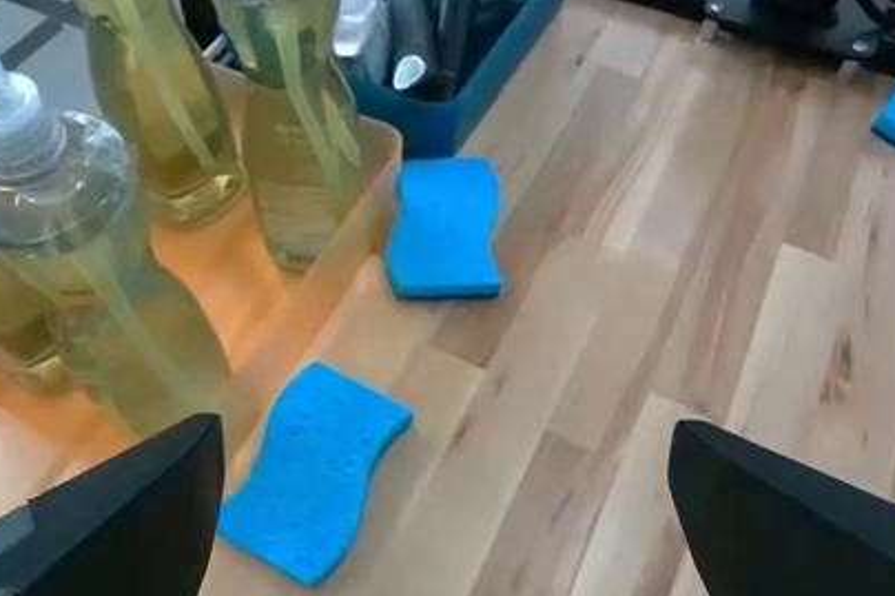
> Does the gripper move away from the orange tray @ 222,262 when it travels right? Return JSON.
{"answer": true}
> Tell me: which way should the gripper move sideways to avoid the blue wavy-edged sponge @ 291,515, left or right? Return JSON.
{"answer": "right"}
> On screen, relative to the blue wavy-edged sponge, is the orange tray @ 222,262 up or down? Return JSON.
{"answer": "up"}
